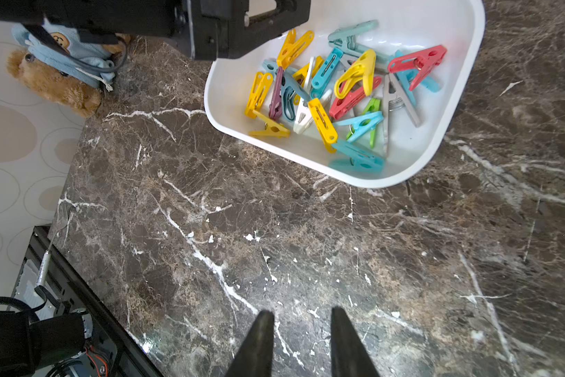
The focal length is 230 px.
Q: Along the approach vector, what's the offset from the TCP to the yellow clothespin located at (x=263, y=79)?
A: roughly 0.250 m
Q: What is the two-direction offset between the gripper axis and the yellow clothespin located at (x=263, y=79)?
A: 0.048 m left, then 0.073 m up
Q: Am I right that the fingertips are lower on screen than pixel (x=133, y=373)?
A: no
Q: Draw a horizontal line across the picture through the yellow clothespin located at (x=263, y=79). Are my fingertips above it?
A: no
